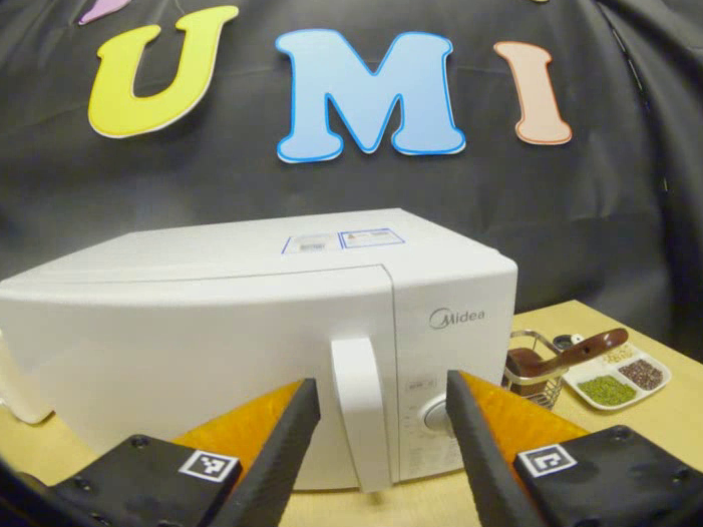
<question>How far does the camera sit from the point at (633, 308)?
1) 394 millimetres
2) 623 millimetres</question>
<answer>2</answer>
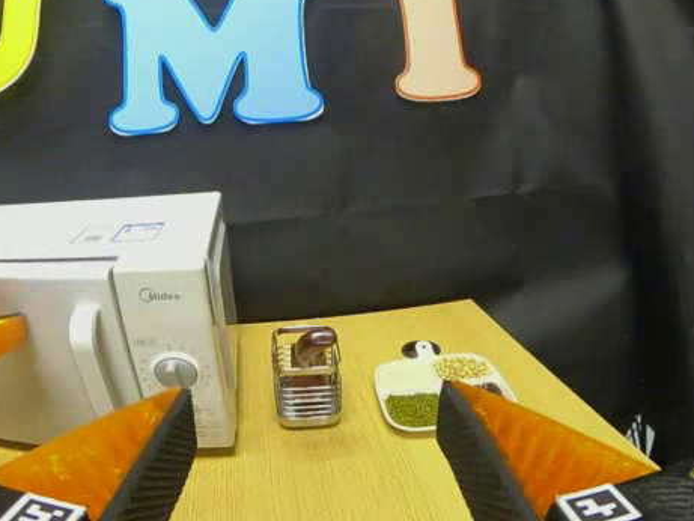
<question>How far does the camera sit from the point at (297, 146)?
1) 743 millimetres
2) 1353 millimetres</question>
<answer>1</answer>
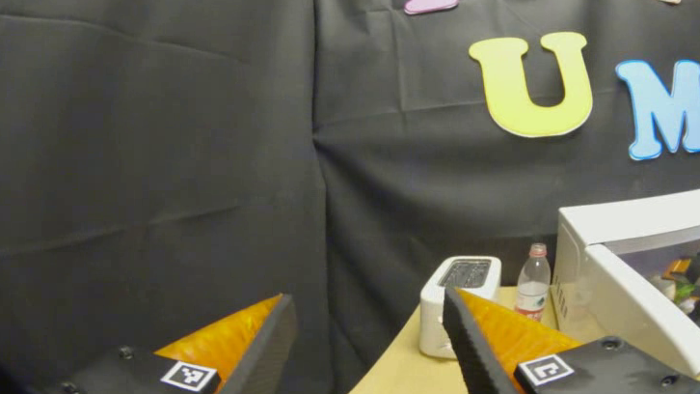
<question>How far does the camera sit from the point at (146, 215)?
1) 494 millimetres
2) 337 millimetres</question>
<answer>1</answer>
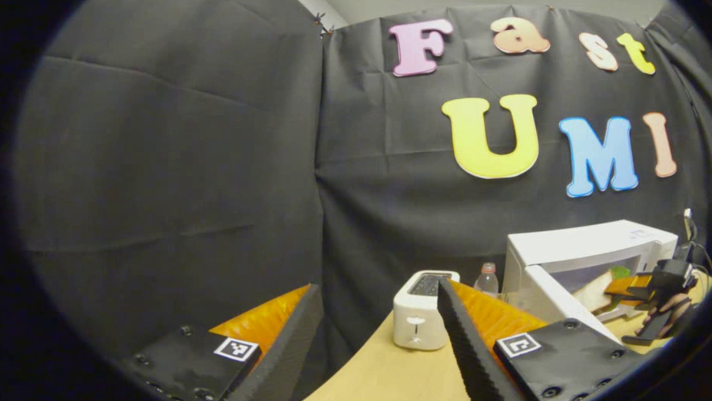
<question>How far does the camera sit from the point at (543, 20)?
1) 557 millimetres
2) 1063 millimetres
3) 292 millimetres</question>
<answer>1</answer>
